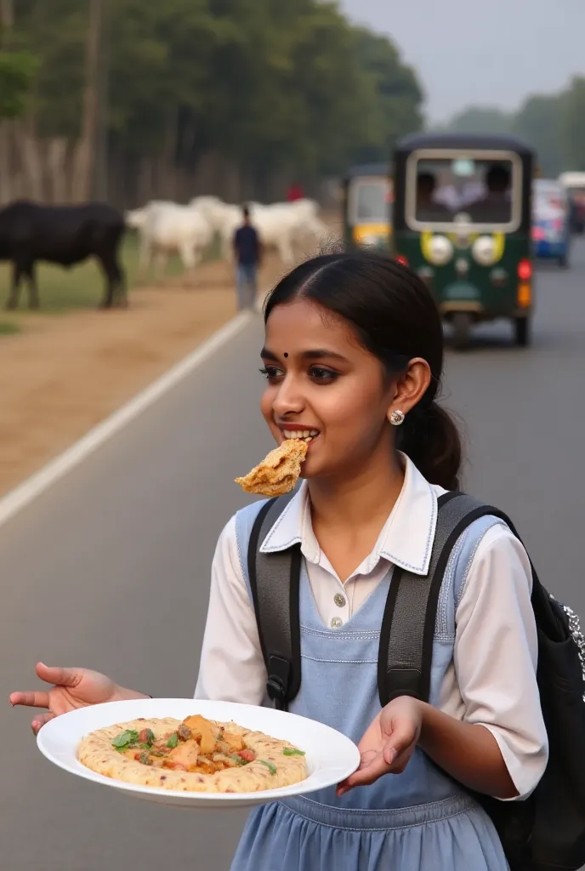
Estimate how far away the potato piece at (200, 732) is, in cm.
279.5
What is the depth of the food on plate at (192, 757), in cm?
274.4
